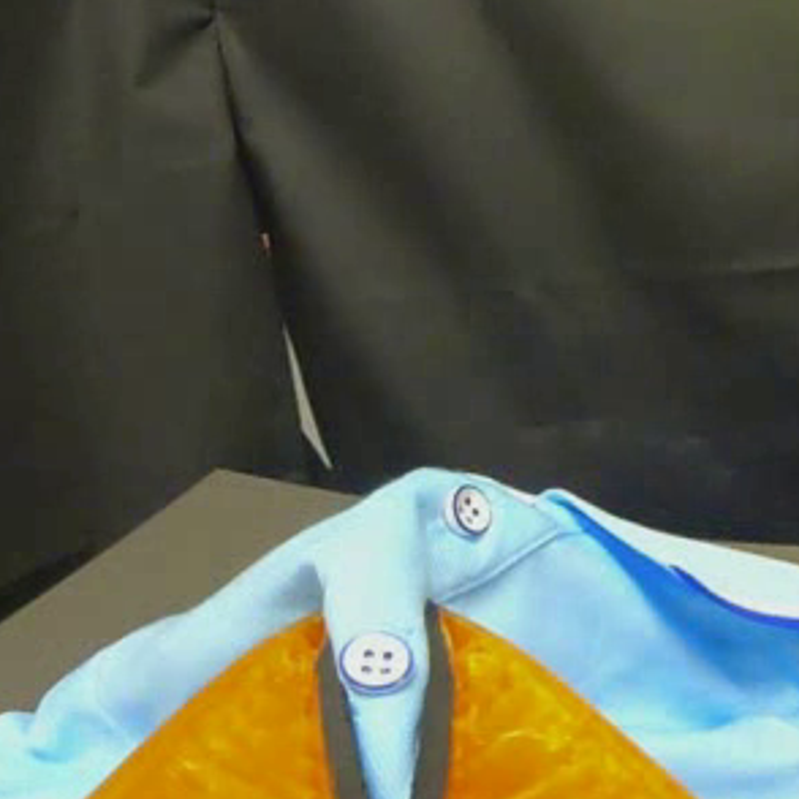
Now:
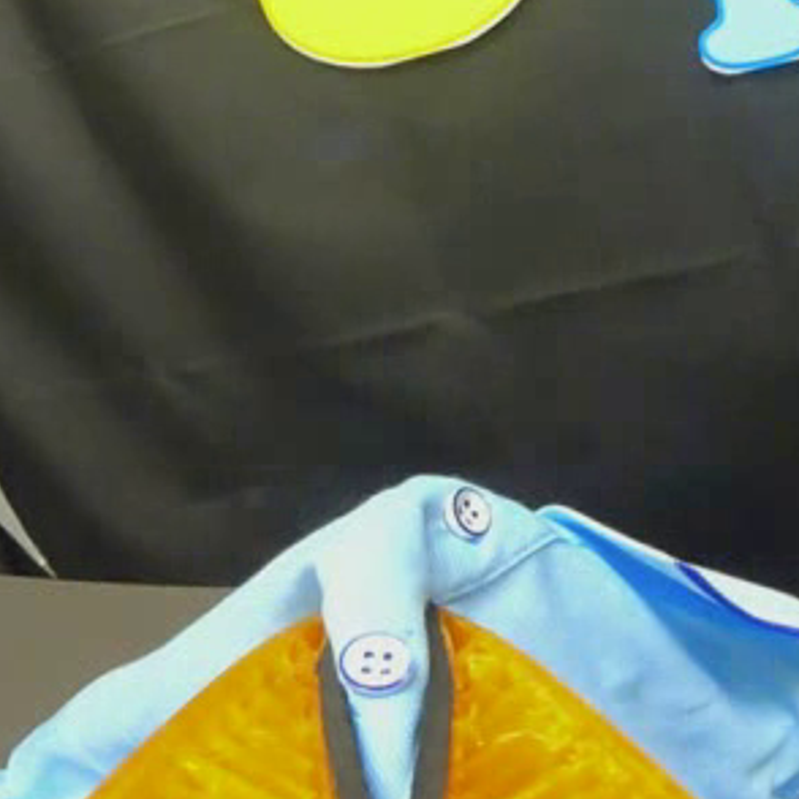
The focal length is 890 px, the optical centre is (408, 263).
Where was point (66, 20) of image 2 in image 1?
out of view
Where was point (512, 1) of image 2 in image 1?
out of view
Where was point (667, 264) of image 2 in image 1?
out of view
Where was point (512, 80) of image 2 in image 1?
out of view
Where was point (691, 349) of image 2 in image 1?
out of view
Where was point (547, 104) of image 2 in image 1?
out of view
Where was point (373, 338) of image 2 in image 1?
[769, 274]
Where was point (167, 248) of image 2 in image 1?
[558, 152]
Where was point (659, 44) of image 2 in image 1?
out of view
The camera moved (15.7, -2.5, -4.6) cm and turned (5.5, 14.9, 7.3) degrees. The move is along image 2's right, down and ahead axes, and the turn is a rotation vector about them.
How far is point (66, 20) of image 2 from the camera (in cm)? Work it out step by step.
Same point in image 1: out of view, so can't triangulate
Depth by eye ≈ 82.9 cm
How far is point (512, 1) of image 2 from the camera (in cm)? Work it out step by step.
Same point in image 1: out of view, so can't triangulate
Depth by eye ≈ 73.9 cm
